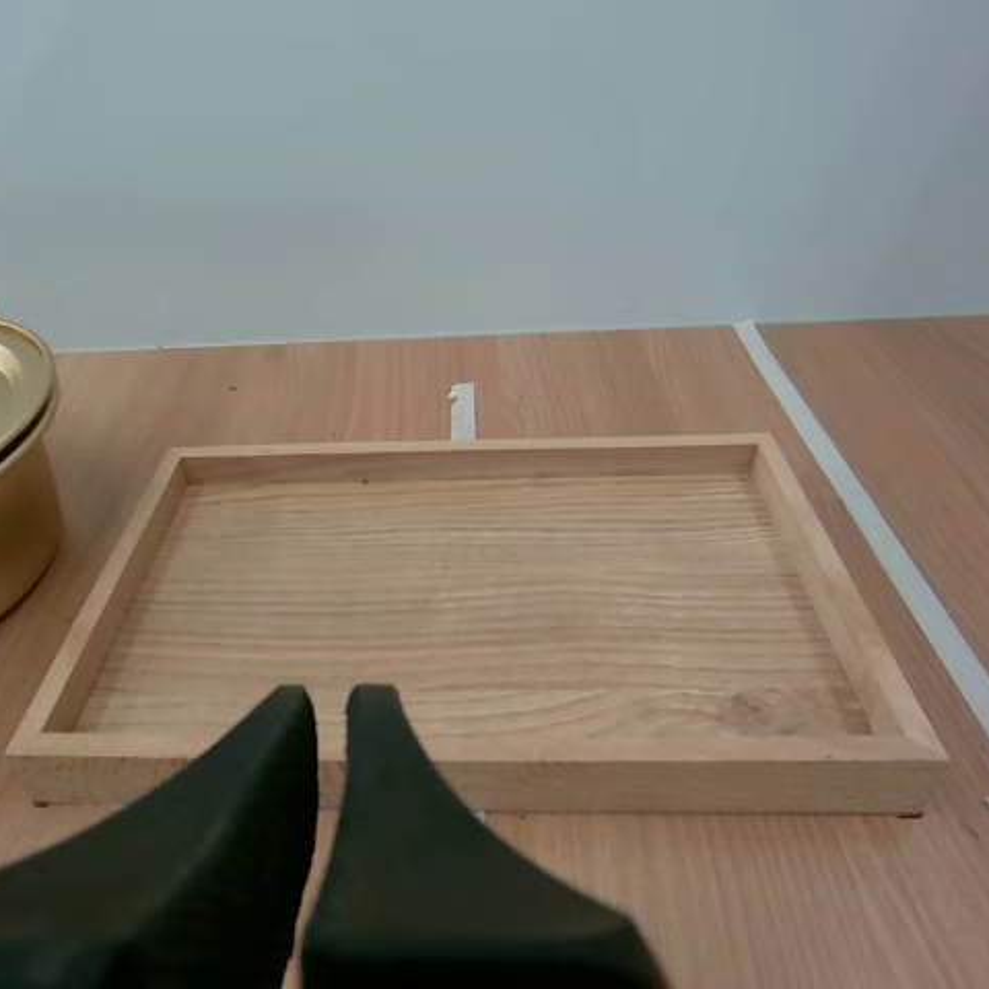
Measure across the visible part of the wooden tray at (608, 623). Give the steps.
True span ≈ 25.8 cm
Opposite edges: (80, 620), (875, 624)
Apparent span = √((875 - 80)² + (624 - 620)²) = 795 px
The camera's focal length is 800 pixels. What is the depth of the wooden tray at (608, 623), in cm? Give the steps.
Distance = focal length · true span / apparent span = 800 · 25.8 / 795 = 26.0 cm
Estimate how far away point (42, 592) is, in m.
0.32
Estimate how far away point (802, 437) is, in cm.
37.0
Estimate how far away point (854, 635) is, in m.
0.24
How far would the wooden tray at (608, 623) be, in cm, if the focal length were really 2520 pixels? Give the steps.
Distance = focal length · true span / apparent span = 2520 · 25.8 / 795 = 81.8 cm
